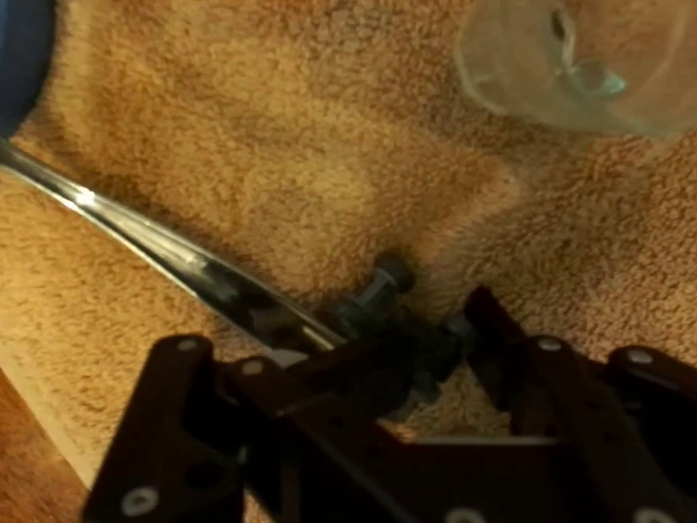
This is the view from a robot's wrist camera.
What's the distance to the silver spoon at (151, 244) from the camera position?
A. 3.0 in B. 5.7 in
B
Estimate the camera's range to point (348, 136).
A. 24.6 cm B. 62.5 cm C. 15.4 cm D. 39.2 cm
C
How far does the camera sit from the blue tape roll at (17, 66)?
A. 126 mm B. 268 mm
A
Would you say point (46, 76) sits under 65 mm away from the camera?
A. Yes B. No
B
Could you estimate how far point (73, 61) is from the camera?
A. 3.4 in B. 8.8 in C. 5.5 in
C
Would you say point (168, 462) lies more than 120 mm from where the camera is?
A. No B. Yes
A
